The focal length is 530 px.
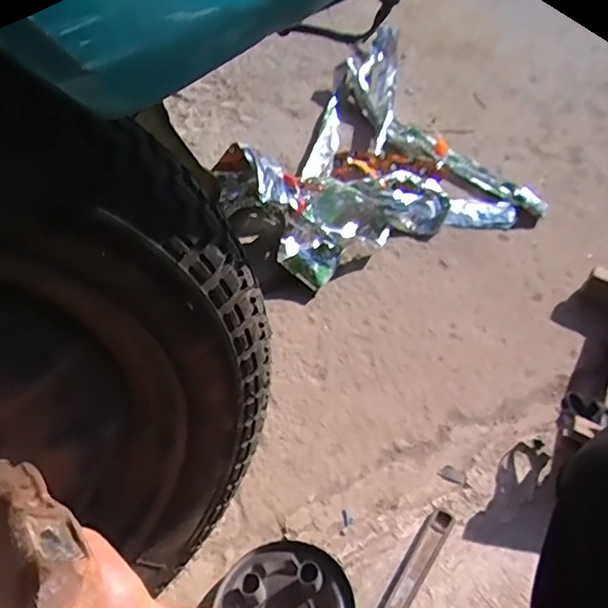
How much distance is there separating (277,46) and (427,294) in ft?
2.57

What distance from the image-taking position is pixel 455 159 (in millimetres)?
1164

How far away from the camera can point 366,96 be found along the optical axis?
1.22 m

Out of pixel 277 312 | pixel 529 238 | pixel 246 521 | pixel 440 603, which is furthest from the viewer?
pixel 529 238

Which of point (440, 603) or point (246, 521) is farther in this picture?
point (246, 521)

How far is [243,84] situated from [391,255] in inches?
22.94

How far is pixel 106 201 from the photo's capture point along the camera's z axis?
0.713ft

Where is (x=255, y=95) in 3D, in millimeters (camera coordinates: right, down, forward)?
(-111, -478, 1222)

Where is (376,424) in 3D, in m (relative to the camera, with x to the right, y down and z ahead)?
(0.110, 0.184, 0.811)

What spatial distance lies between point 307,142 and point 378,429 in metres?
0.64

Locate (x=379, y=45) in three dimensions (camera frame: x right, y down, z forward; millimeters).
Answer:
(186, -639, 1318)

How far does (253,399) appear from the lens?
1.121 ft

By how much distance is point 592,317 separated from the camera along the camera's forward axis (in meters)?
0.87

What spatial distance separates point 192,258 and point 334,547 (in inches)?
22.52

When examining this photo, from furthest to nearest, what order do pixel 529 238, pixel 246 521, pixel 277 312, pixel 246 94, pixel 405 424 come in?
pixel 246 94
pixel 529 238
pixel 277 312
pixel 405 424
pixel 246 521

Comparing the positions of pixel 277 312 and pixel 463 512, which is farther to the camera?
pixel 277 312

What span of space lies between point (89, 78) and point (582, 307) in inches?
34.92

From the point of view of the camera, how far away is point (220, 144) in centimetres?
113.0

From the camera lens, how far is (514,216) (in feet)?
3.53

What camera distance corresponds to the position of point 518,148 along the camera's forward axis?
125.2 cm

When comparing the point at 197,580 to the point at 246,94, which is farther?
the point at 246,94

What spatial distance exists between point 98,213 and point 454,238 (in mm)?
886

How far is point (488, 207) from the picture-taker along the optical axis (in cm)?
107.9
